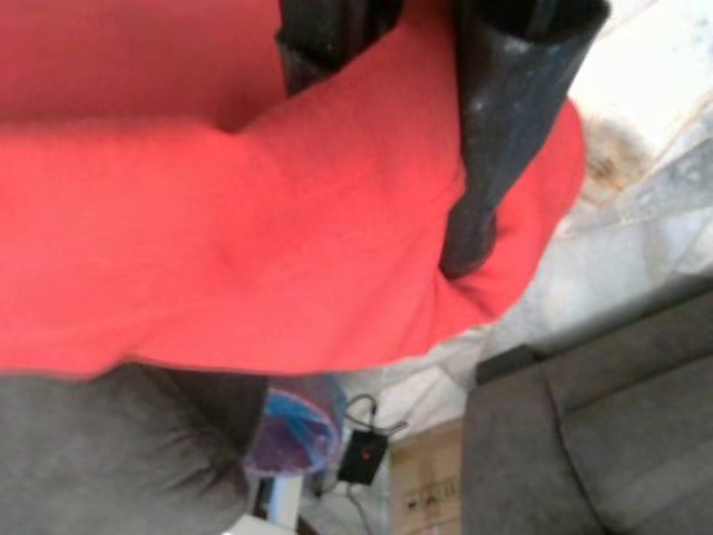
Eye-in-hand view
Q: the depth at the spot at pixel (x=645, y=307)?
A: 87.7 centimeters
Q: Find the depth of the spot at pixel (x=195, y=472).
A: 37.7 centimeters
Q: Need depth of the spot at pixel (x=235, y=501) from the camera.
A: 40.0 centimeters
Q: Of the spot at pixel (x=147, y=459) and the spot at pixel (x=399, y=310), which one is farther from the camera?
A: the spot at pixel (x=147, y=459)
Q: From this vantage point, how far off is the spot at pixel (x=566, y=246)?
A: 81.2 centimeters
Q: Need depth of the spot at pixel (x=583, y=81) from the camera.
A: 64.9 centimeters
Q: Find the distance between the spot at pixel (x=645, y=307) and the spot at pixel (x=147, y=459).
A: 91.6 centimeters
